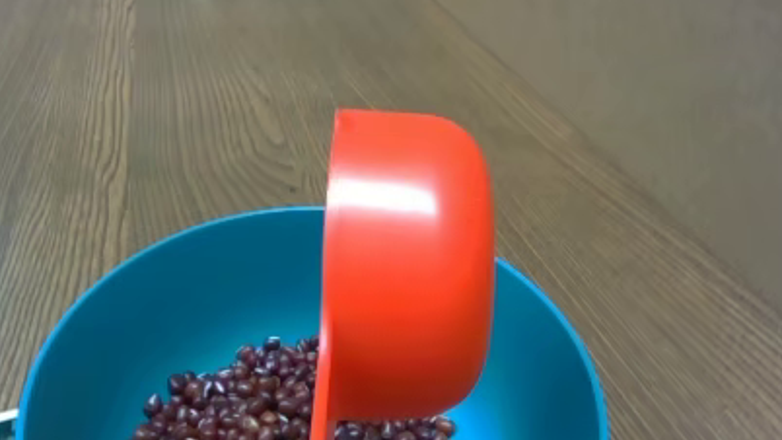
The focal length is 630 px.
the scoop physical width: 2.9 cm
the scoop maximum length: 5.4 cm
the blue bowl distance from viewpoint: 25.0 cm
